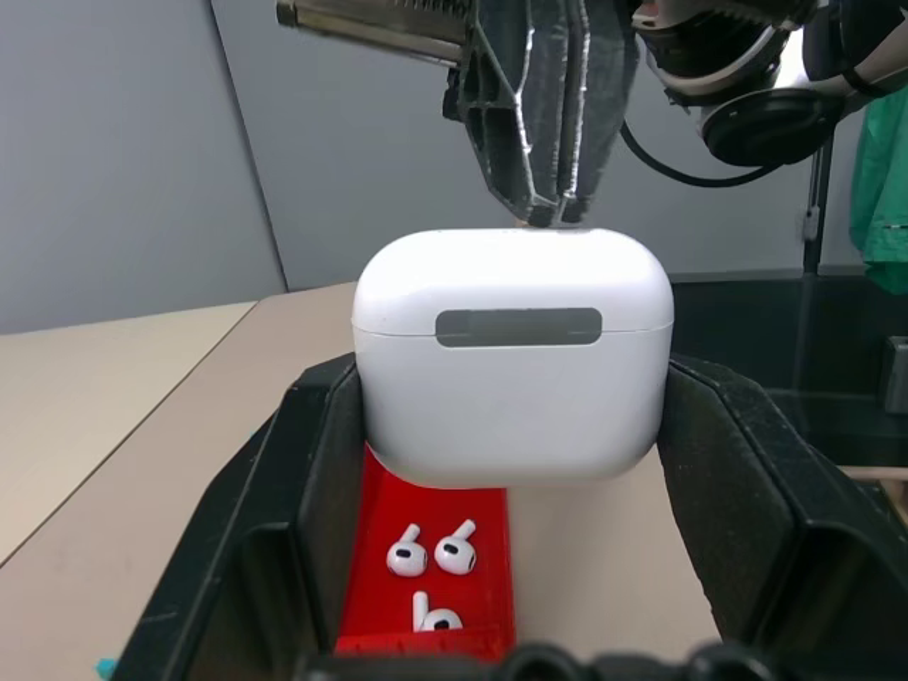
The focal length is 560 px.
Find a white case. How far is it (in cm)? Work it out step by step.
Pixel: (512, 346)
Edges: (356, 361), (668, 353)
Span in the image = √((668 − 356)² + (361 − 353)²) = 312 px
Real span ≈ 4.8 cm
Depth = focal length × real span ÷ span in the image = 560 × 4.8 ÷ 312 = 8.6 cm
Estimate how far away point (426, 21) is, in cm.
12.0
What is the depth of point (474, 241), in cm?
8.2
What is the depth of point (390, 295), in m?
0.080
